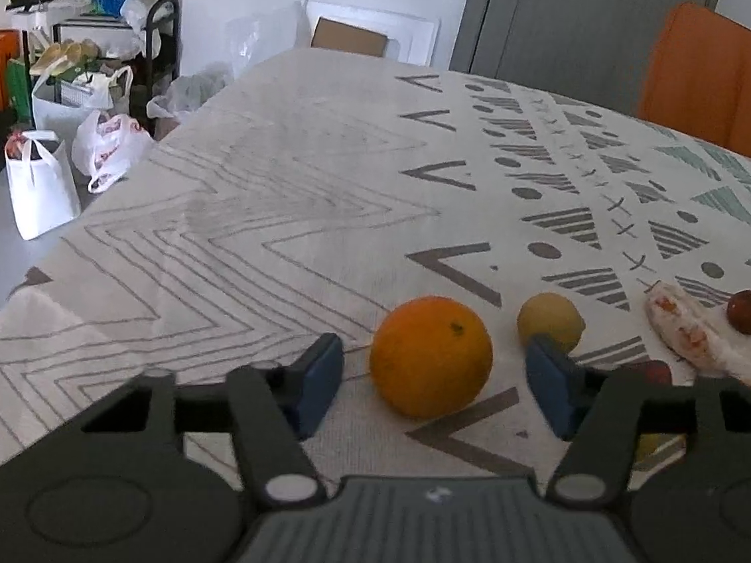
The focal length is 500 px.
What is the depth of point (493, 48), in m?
1.621
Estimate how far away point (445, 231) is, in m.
0.250
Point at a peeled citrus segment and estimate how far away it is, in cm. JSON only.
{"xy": [688, 335], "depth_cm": 21.0}
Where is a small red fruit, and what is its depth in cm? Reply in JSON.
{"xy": [748, 313], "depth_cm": 23.9}
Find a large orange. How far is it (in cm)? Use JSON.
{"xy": [430, 356], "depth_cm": 14.2}
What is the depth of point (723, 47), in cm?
72.0
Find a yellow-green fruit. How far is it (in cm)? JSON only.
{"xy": [550, 319], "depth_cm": 19.1}
